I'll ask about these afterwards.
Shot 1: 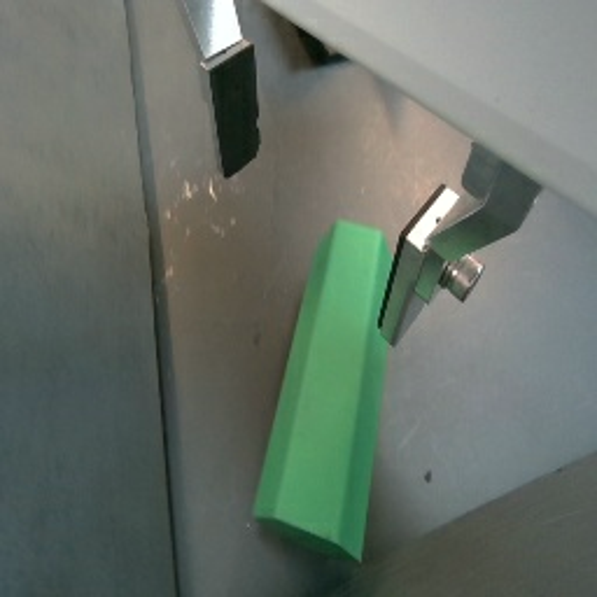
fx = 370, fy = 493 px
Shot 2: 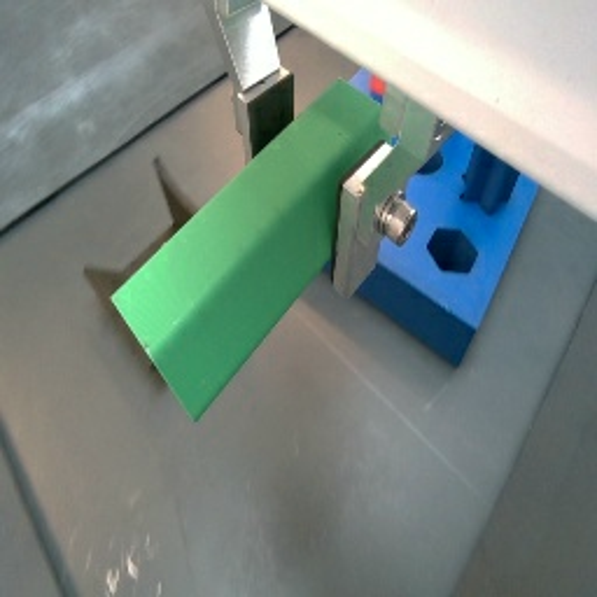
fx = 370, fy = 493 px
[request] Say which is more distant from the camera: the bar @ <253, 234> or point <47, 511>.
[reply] Point <47, 511>
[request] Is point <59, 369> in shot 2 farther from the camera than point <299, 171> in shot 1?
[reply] Yes
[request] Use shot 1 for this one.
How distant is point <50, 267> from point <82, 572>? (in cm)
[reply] 9.2 centimeters
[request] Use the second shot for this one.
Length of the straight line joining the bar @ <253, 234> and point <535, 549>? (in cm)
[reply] 24.6 centimeters
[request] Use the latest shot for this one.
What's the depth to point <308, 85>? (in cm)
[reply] 54.0 centimeters
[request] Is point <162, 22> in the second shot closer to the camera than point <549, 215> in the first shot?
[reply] No
